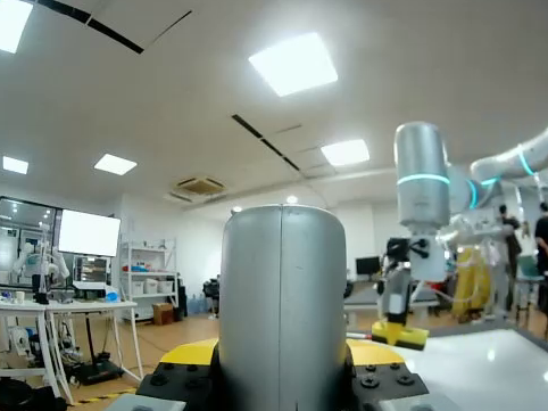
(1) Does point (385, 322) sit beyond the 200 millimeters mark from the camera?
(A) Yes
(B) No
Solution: (A)
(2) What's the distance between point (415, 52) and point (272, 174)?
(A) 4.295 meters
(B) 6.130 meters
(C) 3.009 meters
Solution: (C)
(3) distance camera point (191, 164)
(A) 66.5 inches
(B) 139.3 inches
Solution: (B)
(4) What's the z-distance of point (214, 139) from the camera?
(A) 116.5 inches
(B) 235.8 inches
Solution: (A)
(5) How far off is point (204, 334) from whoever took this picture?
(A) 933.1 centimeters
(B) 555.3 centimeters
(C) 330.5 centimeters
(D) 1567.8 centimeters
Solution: (C)
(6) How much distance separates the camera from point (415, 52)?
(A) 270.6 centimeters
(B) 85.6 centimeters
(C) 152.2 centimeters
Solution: (C)
